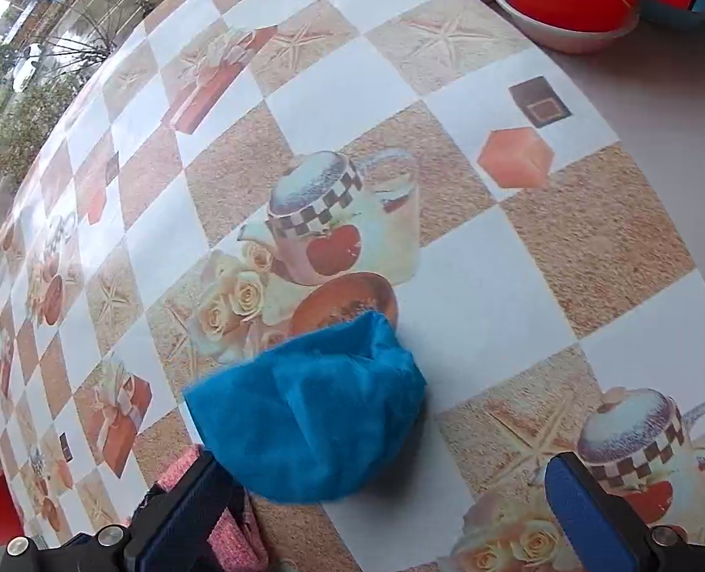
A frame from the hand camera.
From the camera's viewpoint, the closer of the surface at (665, 330) and the surface at (456, 77) is the surface at (665, 330).
From the camera's viewpoint, the closer of the surface at (400, 54) and the surface at (539, 501) is the surface at (539, 501).
From the camera's viewpoint, the closer of the surface at (258, 518) and the surface at (136, 144) is the surface at (258, 518).
